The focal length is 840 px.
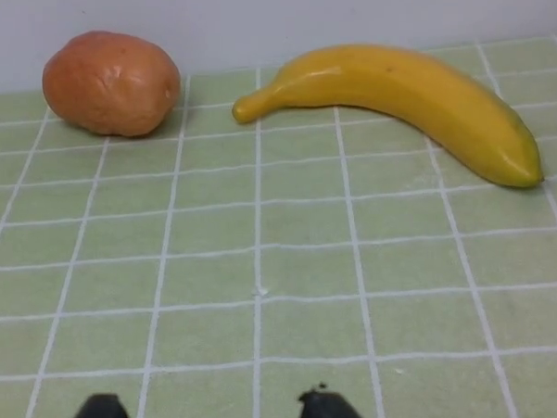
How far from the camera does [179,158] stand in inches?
18.65

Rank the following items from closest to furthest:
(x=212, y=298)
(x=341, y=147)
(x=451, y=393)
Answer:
1. (x=451, y=393)
2. (x=212, y=298)
3. (x=341, y=147)

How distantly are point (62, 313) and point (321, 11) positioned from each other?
282 millimetres

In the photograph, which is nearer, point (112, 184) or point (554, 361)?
point (554, 361)

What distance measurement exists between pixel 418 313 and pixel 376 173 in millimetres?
111

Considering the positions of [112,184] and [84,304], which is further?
[112,184]

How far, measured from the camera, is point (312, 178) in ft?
1.471

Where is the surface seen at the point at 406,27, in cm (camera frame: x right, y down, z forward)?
(8.2, -11.8, 56.5)

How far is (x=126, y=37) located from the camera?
0.494 meters

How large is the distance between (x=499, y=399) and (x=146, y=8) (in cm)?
34.0

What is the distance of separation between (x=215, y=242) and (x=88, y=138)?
5.47 inches

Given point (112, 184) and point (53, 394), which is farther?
point (112, 184)

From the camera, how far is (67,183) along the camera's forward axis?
1.510 ft

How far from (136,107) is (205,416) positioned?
216 millimetres

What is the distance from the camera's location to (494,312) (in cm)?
35.4

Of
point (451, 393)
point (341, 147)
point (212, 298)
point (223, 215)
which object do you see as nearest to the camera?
point (451, 393)

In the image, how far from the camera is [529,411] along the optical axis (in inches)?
12.22

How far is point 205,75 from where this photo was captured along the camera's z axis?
558mm

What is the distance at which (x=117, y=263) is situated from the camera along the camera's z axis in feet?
1.303

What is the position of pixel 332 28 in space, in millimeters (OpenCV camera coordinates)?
(34, -118, 560)

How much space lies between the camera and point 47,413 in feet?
1.048

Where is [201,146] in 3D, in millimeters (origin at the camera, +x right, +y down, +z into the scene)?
(-44, -36, 484)

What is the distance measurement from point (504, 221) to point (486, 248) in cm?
2.3
